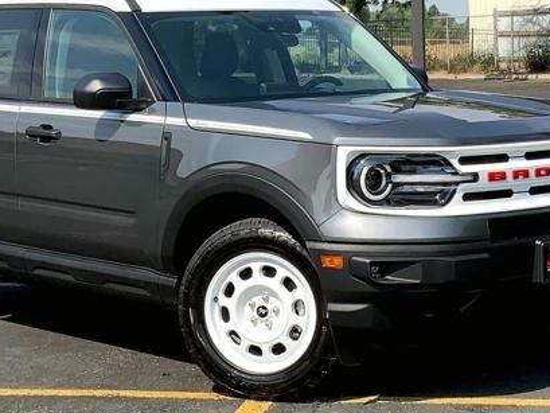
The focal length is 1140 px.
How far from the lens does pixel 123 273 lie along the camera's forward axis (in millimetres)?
5882

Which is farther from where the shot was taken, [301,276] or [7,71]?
[7,71]

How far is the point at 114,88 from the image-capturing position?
5.68m

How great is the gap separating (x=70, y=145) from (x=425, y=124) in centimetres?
201

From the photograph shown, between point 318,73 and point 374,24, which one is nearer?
point 318,73

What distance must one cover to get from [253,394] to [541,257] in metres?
1.46

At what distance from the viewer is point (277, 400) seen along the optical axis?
17.6ft

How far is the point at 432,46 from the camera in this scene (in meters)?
44.6

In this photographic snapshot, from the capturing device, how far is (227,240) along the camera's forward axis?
210 inches

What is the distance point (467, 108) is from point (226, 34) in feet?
4.58

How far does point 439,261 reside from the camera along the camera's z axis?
4849mm

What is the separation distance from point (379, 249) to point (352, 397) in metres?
0.88

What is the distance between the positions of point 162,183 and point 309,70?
1.18 meters

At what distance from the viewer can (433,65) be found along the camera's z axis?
44.0 metres

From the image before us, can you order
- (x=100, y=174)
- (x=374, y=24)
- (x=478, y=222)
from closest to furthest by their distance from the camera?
(x=478, y=222) → (x=100, y=174) → (x=374, y=24)

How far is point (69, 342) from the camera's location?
22.1 feet

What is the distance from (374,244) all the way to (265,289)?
0.68m

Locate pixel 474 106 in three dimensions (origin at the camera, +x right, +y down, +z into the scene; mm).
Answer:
(980, -490, 5654)

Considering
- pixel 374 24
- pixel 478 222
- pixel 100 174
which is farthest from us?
pixel 374 24

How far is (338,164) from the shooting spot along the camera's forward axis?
4.97 metres

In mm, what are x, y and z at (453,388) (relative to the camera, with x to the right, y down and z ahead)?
(854, 867, 5516)

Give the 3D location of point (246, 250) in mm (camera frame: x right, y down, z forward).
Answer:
(-132, 206, 5332)

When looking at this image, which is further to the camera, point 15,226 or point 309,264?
point 15,226
